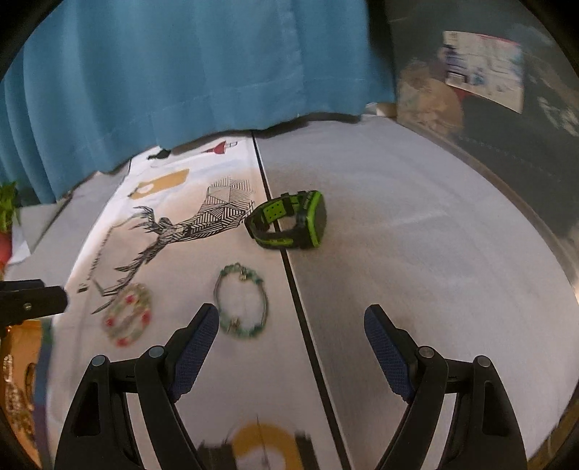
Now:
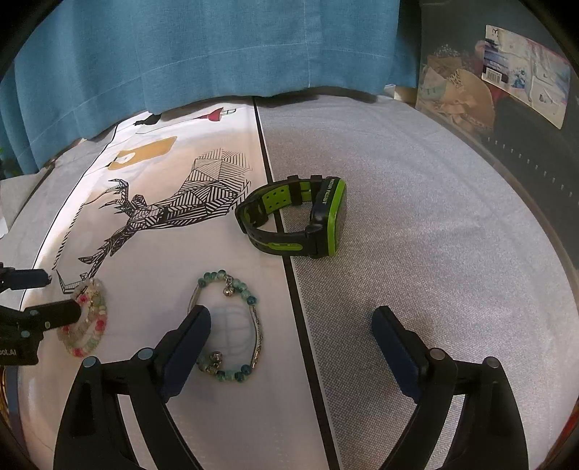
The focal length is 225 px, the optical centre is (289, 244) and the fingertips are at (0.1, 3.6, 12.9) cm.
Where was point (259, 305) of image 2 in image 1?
[265, 284]
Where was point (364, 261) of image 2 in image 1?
[343, 248]
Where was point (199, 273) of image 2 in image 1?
[220, 267]
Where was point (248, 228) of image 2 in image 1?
[254, 233]
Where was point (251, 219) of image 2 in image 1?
[256, 227]
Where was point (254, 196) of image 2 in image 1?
[257, 210]
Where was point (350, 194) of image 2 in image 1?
[330, 202]
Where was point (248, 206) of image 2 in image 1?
[253, 218]
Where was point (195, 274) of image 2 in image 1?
[218, 268]
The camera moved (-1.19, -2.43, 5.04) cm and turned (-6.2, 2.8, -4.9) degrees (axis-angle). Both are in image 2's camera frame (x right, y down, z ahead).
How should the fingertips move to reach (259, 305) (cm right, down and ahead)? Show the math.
In image 1: (265, 284)
Lens distortion: small
Without the rotation = (265, 284) rotated by (6.2, -2.8, 4.9) degrees = (252, 257)
Shift in y = 257 − 305 = -48 px
Pixels from centre = 257 − 244 = 13 px
Depth = (focal length × move down − pixels from centre × move ahead) ÷ shift = (225 × (-2.43) − 13 × 5.04) ÷ (-48) = (-546.75 − 65.52) ÷ (-48) = -612.27 ÷ (-48) = 12.8 cm
Right of the camera ≈ -1.8 cm
Down from the camera ≈ 3.6 cm
From the fingertips = (right, down, depth) − fingertips = (-1.8, 3.6, 12.8) − (0.1, 3.6, 12.9) = (-1.9, 0.0, -0.1) cm
Would closing now pinch that exact spot? yes
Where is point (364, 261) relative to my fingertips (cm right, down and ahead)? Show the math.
In image 1: (343, 248)
Lens distortion: small
Without the rotation = (343, 248) rotated by (6.2, -2.8, 4.9) degrees = (332, 228)
Shift in y = 228 − 261 = -33 px
Pixels from centre = 228 − 244 = -16 px
Depth = (focal length × move down − pixels from centre × move ahead) ÷ shift = (225 × (-2.43) − (-16) × 5.04) ÷ (-33) = (-546.75 − (-80.64)) ÷ (-33) = -466.11 ÷ (-33) = 14.1 cm
Right of the camera ≈ 4.9 cm
Down from the camera ≈ 1.1 cm
From the fingertips = (right, down, depth) − fingertips = (4.9, 1.1, 14.1) − (0.1, 3.6, 12.9) = (4.8, -2.5, 1.2) cm
Would closing now pinch that exact spot? no
